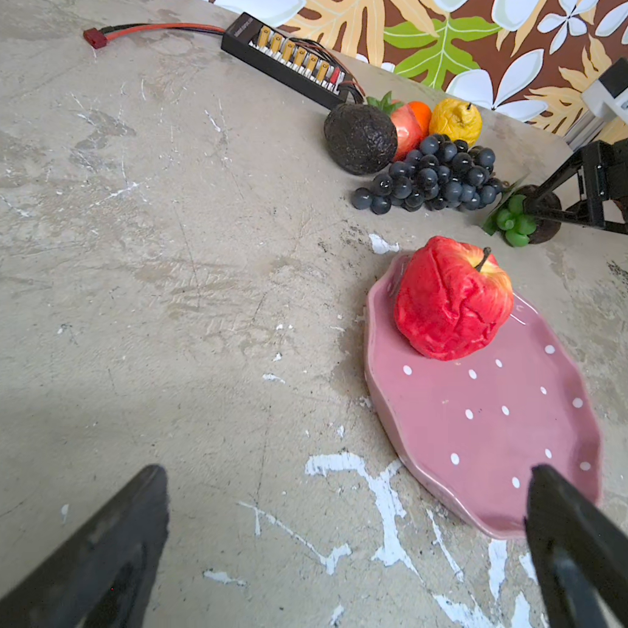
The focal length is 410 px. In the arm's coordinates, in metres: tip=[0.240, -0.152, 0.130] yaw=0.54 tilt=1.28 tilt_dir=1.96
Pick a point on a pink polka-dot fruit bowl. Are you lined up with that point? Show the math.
Pink polka-dot fruit bowl: at (482, 416)
Going straight down, the gripper lands at: (219, 580)
Offset right in the picture ≈ 0.154 m
Offset up in the picture ≈ 0.092 m
Picture right, in the arm's axes = (cos(yaw), sin(yaw)) = (cos(0.54), sin(0.54)) = (0.858, 0.514)
Picture up, in the arm's axes = (-sin(yaw), cos(yaw)) = (-0.514, 0.858)
Move = offset right × picture right + offset up × picture up = 0.154 × (0.858, 0.514) + 0.092 × (-0.514, 0.858) = (0.085, 0.158) m
Target = tip + move = (0.240, -0.152) + (0.085, 0.158) = (0.325, 0.006) m
Distance to move = √(0.085² + 0.158²) = 0.179 m
Lined up (within 0.02 m)? 0.179 ≥ 0.02, so no
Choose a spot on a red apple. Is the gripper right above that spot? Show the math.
Red apple: at (454, 302)
Going straight down, the gripper lands at: (219, 580)
Offset right in the picture ≈ 0.096 m
Offset up in the picture ≈ 0.123 m
Picture right, in the arm's axes = (cos(yaw), sin(yaw)) = (cos(0.54), sin(0.54)) = (0.858, 0.514)
Picture up, in the arm's axes = (-sin(yaw), cos(yaw)) = (-0.514, 0.858)
Move = offset right × picture right + offset up × picture up = 0.096 × (0.858, 0.514) + 0.123 × (-0.514, 0.858) = (0.019, 0.155) m
Target = tip + move = (0.240, -0.152) + (0.019, 0.155) = (0.259, 0.003) m
Distance to move = √(0.019² + 0.155²) = 0.156 m
Lined up (within 0.02 m)? 0.156 ≥ 0.02, so no
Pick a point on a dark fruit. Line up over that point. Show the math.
Dark fruit: at (357, 127)
Going straight down, the gripper lands at: (219, 580)
Offset right in the picture ≈ 0.041 m
Offset up in the picture ≈ 0.294 m
Picture right, in the arm's axes = (cos(yaw), sin(yaw)) = (cos(0.54), sin(0.54)) = (0.858, 0.514)
Picture up, in the arm's axes = (-sin(yaw), cos(yaw)) = (-0.514, 0.858)
Move = offset right × picture right + offset up × picture up = 0.041 × (0.858, 0.514) + 0.294 × (-0.514, 0.858) = (-0.116, 0.273) m
Target = tip + move = (0.240, -0.152) + (-0.116, 0.273) = (0.124, 0.121) m
Distance to move = √((-0.116)² + 0.273²) = 0.297 m
Lined up already (within 0.02 m)? 0.297 ≥ 0.02, so no
